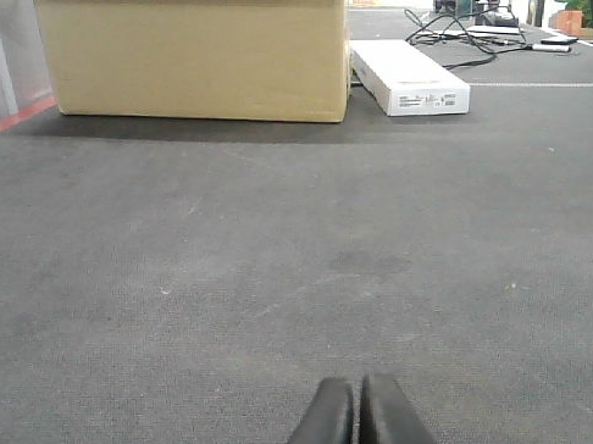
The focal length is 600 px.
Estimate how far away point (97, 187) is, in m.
0.693
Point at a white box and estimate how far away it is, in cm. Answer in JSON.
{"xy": [437, 88], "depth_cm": 101.1}
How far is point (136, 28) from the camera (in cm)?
90.5
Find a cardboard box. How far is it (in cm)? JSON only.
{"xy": [255, 60], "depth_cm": 92.4}
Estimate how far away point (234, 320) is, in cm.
44.4
